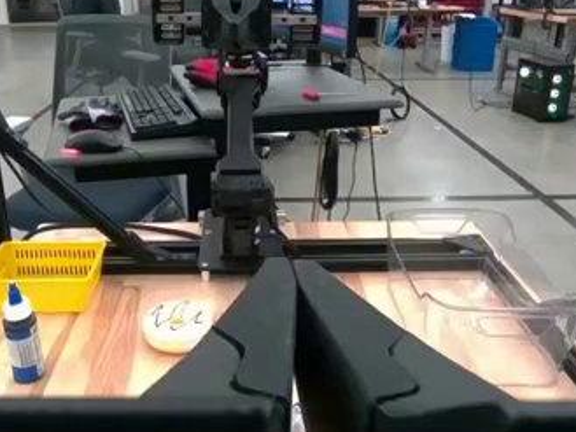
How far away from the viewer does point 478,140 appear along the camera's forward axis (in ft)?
14.887

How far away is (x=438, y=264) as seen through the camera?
0.885m

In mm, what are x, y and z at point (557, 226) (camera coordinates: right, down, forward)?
(1457, 53, 3215)

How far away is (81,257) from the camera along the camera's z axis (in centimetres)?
78.3

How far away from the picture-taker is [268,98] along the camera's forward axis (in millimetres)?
1296

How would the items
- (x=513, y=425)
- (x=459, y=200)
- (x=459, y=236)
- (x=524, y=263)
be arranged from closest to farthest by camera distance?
(x=513, y=425) < (x=524, y=263) < (x=459, y=236) < (x=459, y=200)

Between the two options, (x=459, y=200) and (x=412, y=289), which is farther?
(x=459, y=200)

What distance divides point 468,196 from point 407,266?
9.193ft

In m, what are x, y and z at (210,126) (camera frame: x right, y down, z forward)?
(-0.173, -0.200, 1.250)

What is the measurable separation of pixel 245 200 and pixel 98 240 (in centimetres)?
22.2

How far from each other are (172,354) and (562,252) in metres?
2.715

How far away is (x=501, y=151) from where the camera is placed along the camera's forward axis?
4.322m

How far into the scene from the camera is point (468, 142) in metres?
4.534

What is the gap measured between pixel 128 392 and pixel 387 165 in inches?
139.08

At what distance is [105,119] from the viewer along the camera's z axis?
1276 mm

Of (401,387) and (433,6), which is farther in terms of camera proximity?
(433,6)

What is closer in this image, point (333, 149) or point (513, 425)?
point (513, 425)

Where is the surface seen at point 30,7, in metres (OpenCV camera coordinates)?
(-2.281, -1.846, 4.745)

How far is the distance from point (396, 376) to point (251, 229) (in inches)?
30.84

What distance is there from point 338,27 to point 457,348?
2.106 feet

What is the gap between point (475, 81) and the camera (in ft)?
20.291

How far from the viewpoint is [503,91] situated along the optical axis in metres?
5.998

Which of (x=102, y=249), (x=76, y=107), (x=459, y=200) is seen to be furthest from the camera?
(x=459, y=200)
